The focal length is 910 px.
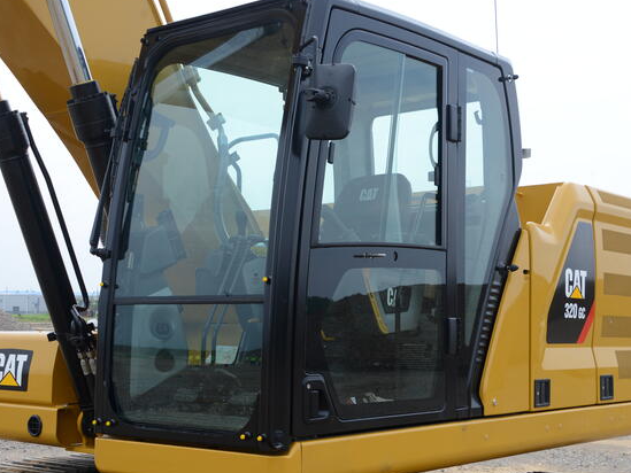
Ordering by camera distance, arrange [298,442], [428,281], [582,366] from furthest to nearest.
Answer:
[582,366]
[428,281]
[298,442]

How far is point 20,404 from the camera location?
4481 mm

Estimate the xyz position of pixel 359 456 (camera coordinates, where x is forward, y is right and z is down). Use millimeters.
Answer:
(3536, 171, 861)

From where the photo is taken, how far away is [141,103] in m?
4.06

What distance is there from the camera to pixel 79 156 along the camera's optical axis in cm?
497

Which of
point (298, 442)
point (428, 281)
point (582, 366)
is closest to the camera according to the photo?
point (298, 442)

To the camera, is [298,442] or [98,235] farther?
[98,235]

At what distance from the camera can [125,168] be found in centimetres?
402

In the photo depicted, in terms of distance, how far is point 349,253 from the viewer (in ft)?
11.9

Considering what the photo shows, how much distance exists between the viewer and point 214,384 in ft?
11.7

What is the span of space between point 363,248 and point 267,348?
61 centimetres

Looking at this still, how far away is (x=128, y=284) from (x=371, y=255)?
1.05m

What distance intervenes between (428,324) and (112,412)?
1.40m

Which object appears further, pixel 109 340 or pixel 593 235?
pixel 593 235

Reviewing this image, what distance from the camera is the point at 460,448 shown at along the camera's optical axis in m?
4.04

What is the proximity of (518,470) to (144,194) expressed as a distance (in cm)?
667

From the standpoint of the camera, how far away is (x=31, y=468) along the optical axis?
5.30 metres

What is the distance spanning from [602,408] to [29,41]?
3.64m

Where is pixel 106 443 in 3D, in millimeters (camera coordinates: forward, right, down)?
(3784, -871, 864)

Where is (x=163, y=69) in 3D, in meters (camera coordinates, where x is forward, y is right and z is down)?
(4.06, -0.67, -0.74)

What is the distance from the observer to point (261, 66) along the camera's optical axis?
377 cm

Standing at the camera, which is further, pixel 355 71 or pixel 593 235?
pixel 593 235

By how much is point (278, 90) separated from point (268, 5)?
1.21 feet
